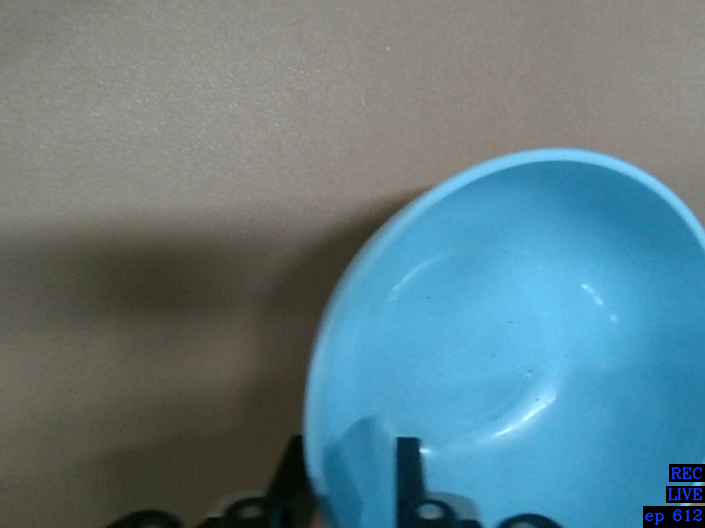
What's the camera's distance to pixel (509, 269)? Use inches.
It's 7 inches away.
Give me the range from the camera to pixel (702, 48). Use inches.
The depth is 8 inches.
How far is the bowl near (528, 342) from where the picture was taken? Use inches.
It's roughly 7 inches from the lens.
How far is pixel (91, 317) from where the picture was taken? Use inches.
Roughly 6 inches from the viewpoint.
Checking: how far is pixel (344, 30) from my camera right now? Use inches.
7 inches.
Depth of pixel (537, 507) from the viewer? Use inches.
That's 7 inches.
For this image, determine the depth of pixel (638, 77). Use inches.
Looks like 8 inches.
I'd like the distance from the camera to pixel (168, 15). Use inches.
The camera is 6 inches from pixel (168, 15).
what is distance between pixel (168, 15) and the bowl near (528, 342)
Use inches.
Just about 6 inches.
